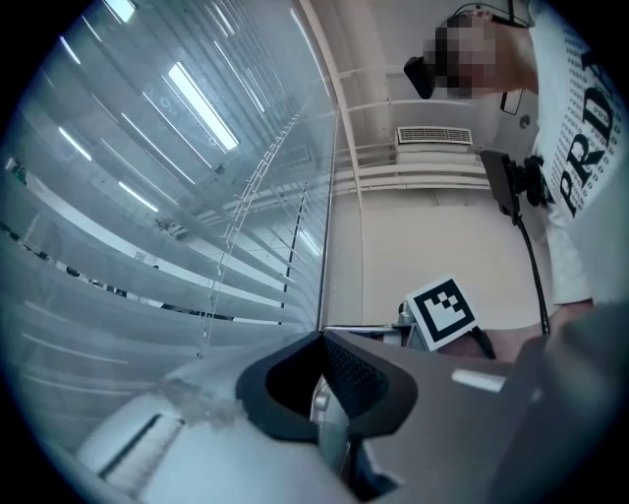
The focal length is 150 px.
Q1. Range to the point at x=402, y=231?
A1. approximately 163.1 centimeters

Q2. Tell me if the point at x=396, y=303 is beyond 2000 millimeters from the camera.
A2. nope

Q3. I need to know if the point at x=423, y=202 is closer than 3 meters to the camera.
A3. yep

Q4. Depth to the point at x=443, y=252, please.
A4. approximately 139.6 centimeters

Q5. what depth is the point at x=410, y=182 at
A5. approximately 149.0 centimeters

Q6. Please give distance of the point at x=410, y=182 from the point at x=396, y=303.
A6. approximately 138.3 centimeters

